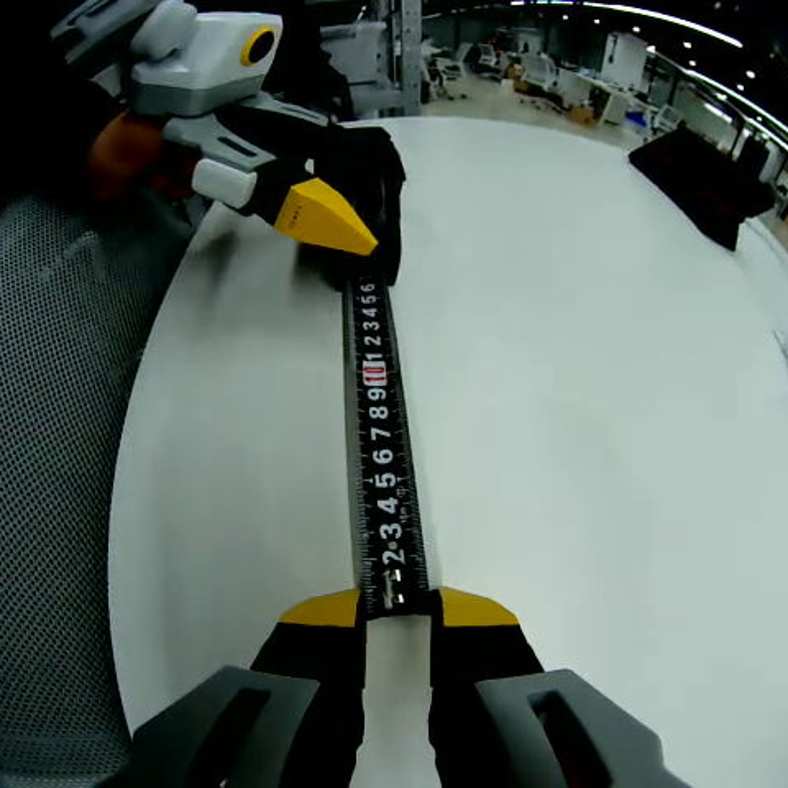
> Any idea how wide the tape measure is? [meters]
Roughly 0.025 m
